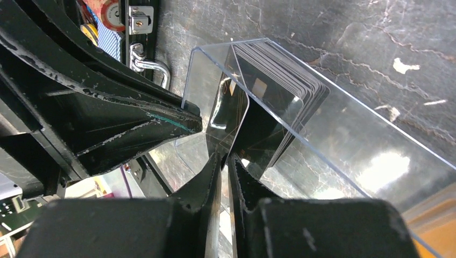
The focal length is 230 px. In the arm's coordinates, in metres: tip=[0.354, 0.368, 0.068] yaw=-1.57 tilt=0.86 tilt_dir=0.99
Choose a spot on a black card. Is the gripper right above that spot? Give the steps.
Black card: pixel (228, 115)
Where the gripper would land: (276, 128)
Error right in the picture ≈ -0.003 m
Error up in the picture ≈ 0.025 m
Picture right, in the arm's axes = (cos(yaw), sin(yaw)) = (cos(-1.57), sin(-1.57)) = (0.001, -1.000)
Picture up, in the arm's axes = (-sin(yaw), cos(yaw)) = (1.000, 0.001)
Move = error right × picture right + error up × picture up = -0.003 × (0.001, -1.000) + 0.025 × (1.000, 0.001) = (0.025, 0.003) m
Goal = tip + move = (0.354, 0.368) + (0.025, 0.003) = (0.379, 0.371) m
Distance to move = √(0.025² + 0.003²) = 0.025 m
Lined up (within 0.02 m)? 0.025 ≥ 0.02, so no
